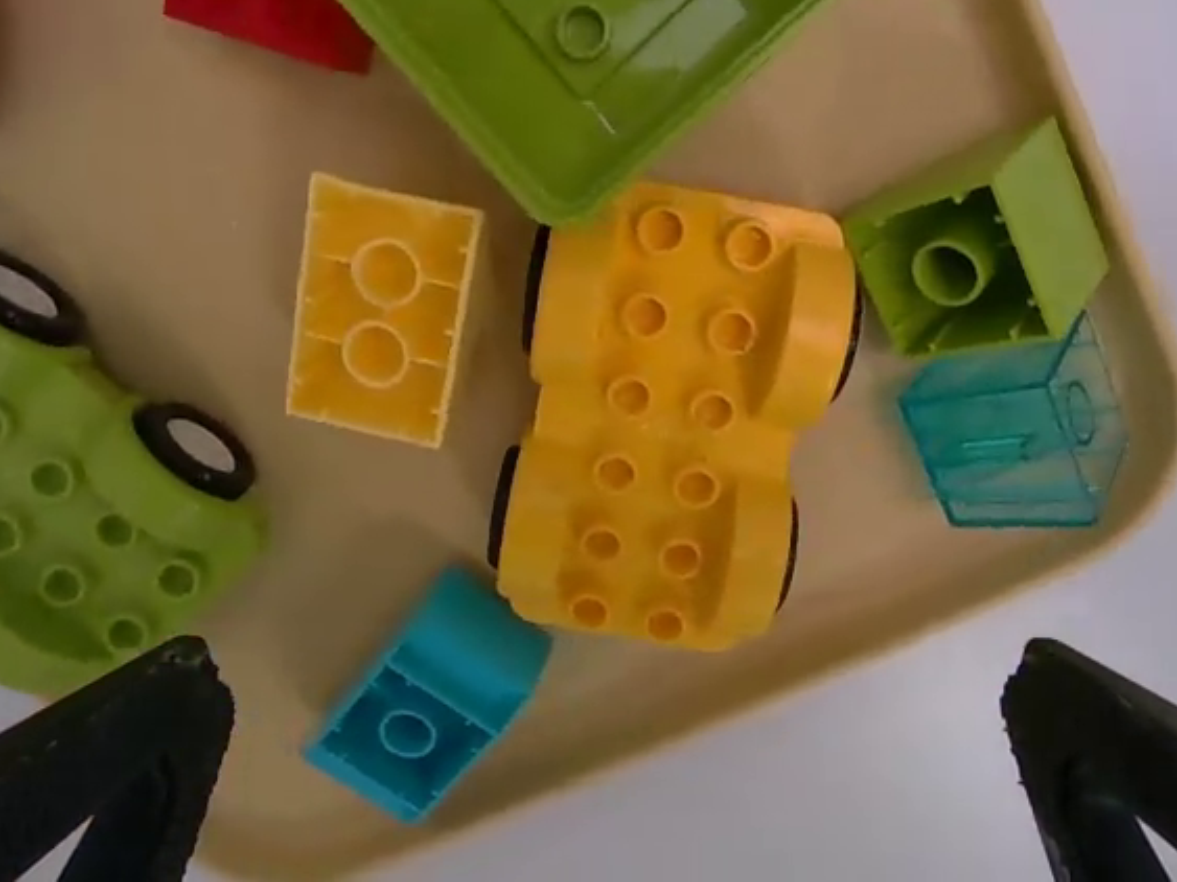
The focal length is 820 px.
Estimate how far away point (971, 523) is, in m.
0.172
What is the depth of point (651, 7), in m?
0.140
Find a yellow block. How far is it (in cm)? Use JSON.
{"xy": [379, 308], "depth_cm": 15.9}
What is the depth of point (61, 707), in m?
0.073
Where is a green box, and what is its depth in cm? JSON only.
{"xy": [567, 90], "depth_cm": 14.6}
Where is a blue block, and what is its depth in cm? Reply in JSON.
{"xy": [423, 697], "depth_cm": 18.5}
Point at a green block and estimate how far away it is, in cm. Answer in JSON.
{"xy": [979, 256], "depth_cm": 14.6}
